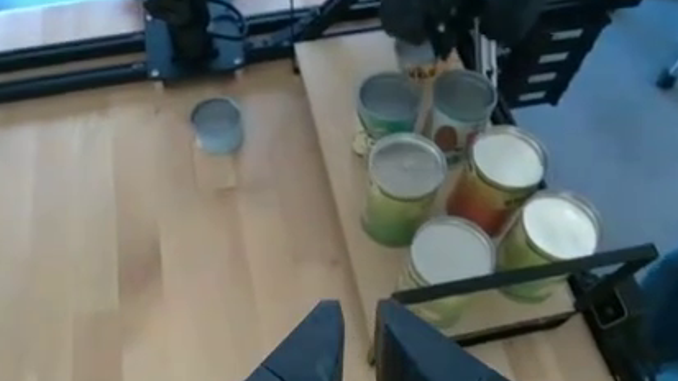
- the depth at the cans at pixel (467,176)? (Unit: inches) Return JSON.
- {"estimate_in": 20}
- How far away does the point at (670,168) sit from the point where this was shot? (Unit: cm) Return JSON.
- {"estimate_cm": 172}
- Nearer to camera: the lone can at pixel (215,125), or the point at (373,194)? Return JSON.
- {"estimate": "point at (373,194)"}
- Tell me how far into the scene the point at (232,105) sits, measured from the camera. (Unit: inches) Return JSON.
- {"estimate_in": 25}
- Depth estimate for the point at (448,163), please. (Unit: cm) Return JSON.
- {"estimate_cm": 57}
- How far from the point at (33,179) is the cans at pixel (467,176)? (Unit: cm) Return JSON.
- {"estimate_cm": 49}
